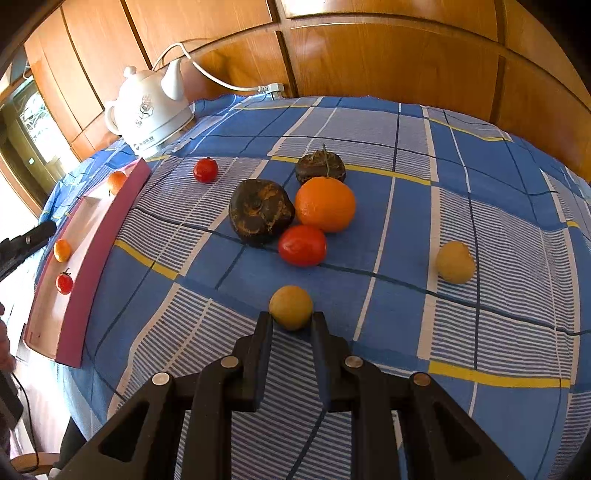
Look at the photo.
> Which way, left or right, should the kettle be dragged across the image to reach the small yellow fruit at (290, 306)?
A) right
B) left
A
> As seen in the frame, should the kettle be carried up or down to reach the red tomato at (301, 245)?
A) up
B) down
B
> Keeping the lone tomato at (206, 170) where it is, which way must the red tomato at (301, 245) be moved to reach it, right or left?
A) left
B) right
A
> From the lone tomato at (206, 170), is the red tomato at (301, 245) down or up in the frame?
A) up
B) down
B
> Measured from the small yellow fruit at (290, 306), is the kettle up or down in the camera frame?
A) down
B) up
B
> Would the red tomato at (301, 245) turn out narrow enough for fingers spreading to 0.046 m?
A) Yes
B) No
A
> Against the lone tomato at (206, 170), is the red tomato at (301, 245) nearer to or farther from the camera? Select closer or farther.
A) closer
B) farther
A
> If the gripper picked up the red tomato at (301, 245), would it bring it closer to the camera or farther from the camera to place it at the kettle?
A) farther
B) closer
A
